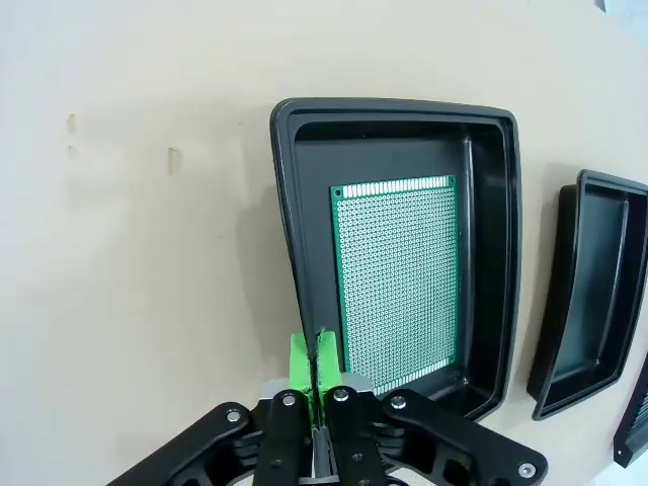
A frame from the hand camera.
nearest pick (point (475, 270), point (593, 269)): point (475, 270)
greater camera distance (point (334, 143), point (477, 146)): point (477, 146)
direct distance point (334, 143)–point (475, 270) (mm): 112
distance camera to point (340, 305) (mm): 168
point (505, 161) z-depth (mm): 171
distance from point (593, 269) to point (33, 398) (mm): 417
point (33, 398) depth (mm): 155
